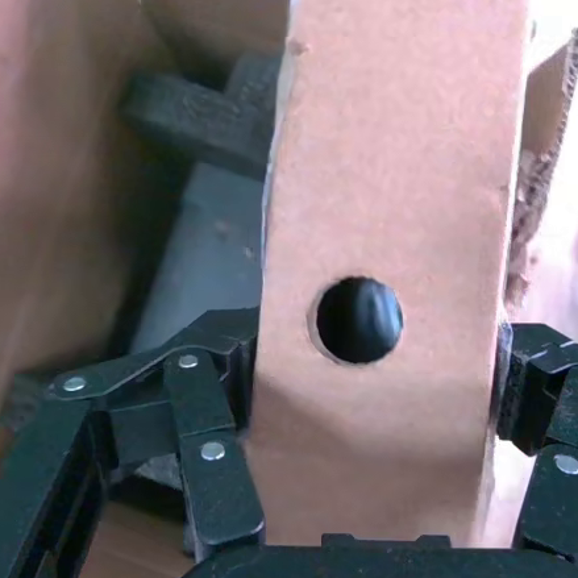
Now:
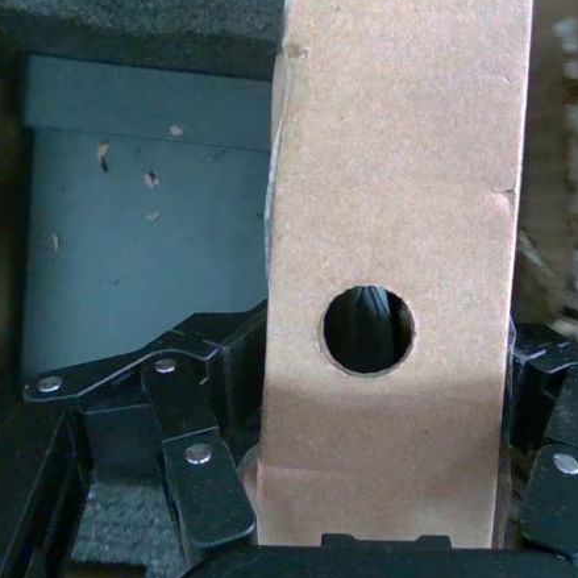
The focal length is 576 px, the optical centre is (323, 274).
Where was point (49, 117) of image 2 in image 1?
[196, 198]
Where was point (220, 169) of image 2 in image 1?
hidden
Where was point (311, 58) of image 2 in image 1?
moved
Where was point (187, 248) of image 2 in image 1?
[257, 302]
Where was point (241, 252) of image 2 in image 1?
hidden
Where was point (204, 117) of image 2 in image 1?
hidden
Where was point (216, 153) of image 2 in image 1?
hidden
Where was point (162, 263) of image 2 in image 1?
[238, 308]
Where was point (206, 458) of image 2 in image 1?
on the gripper
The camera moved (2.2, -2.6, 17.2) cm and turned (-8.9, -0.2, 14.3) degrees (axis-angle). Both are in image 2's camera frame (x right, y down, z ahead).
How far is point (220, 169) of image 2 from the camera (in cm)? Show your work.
Match in image 1: hidden, so can't triangulate
Depth by eye ≈ 33.6 cm
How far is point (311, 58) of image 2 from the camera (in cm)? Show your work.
Match in image 1: it moved, so can't triangulate
Depth by eye ≈ 11.9 cm
